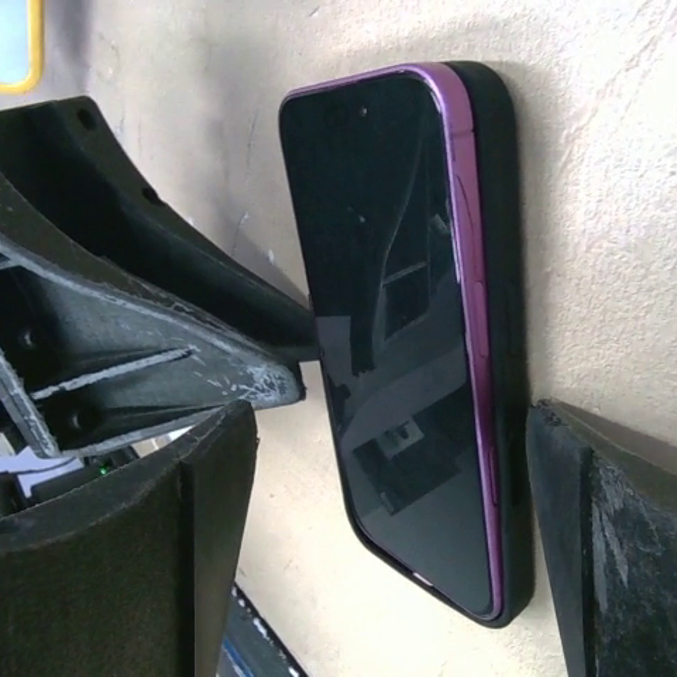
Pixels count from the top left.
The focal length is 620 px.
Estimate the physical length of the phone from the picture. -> 5.7 inches or so.
